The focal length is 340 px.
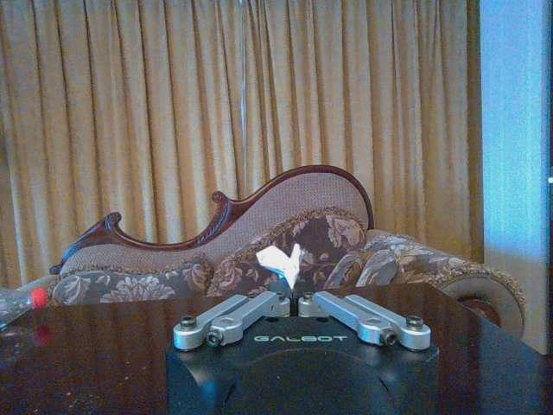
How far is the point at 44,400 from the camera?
1.111 feet

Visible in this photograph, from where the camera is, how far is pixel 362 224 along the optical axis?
1.612m

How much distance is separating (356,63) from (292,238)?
1447 millimetres

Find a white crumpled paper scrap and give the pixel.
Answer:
(281, 261)

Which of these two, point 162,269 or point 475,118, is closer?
point 162,269

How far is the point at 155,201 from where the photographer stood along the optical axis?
2296 millimetres

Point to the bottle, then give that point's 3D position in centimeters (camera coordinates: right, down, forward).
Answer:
[19, 304], at (-40.8, 15.3, 54.0)

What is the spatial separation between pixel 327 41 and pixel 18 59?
2.030m

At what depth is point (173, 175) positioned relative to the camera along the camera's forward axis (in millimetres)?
2267

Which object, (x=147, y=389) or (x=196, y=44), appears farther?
(x=196, y=44)

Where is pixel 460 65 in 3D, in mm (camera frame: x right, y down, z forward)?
(1294, -998, 2309)

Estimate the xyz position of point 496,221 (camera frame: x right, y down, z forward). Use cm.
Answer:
(125.2, 6.6, 188.2)

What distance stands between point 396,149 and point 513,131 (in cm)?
76.2

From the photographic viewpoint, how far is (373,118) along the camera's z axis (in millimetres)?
2328

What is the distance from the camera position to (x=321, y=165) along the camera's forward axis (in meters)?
1.829

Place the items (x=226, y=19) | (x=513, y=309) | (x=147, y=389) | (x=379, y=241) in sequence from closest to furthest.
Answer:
1. (x=147, y=389)
2. (x=513, y=309)
3. (x=379, y=241)
4. (x=226, y=19)

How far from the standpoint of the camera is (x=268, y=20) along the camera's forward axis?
2.254 meters

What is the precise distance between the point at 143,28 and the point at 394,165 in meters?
1.928

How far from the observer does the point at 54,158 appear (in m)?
2.236
